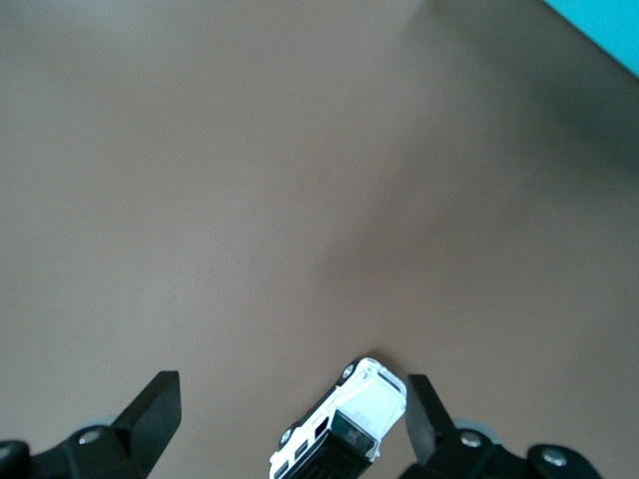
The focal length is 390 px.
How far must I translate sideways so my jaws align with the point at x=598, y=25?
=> Right: 7.7 in
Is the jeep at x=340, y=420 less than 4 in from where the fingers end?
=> No
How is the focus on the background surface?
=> Soft and a bit blurry
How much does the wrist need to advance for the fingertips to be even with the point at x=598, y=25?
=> About 4.4 in
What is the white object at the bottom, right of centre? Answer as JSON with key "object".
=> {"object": "toy car"}
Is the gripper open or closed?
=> The gripper is open.
